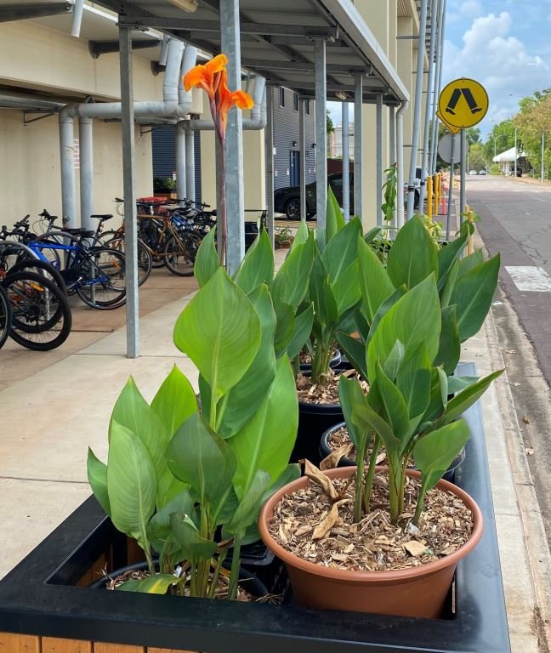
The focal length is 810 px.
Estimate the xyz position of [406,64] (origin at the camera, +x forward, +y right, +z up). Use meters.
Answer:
(23.34, 3.77, 7.58)

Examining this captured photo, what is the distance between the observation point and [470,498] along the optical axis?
1938 mm

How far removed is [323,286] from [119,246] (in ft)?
23.8

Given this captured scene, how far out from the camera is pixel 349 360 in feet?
8.18

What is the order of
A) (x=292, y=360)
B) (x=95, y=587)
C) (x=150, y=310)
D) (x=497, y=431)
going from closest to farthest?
(x=95, y=587)
(x=292, y=360)
(x=497, y=431)
(x=150, y=310)

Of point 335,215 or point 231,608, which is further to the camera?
point 335,215

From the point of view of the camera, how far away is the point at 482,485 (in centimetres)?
224

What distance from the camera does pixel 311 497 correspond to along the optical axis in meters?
2.01

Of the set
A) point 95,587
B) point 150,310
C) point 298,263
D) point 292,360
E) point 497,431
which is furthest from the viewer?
point 150,310

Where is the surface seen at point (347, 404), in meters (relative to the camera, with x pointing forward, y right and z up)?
(1.96, 0.17, -0.19)

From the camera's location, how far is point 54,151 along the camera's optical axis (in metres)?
10.8

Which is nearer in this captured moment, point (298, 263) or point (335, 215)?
point (298, 263)

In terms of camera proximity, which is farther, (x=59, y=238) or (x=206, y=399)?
(x=59, y=238)

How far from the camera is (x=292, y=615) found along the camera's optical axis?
153 centimetres

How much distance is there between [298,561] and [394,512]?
0.36m

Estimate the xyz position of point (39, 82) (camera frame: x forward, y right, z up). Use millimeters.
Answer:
(9234, -2697, 2785)

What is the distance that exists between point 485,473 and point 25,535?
1.98 meters

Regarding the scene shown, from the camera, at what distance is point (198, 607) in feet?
5.11

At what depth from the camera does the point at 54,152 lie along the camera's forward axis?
10.8 meters

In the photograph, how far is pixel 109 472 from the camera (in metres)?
1.70

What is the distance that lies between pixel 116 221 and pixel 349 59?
5.76 m

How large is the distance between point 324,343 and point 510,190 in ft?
171

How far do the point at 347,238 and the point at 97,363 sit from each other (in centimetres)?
357
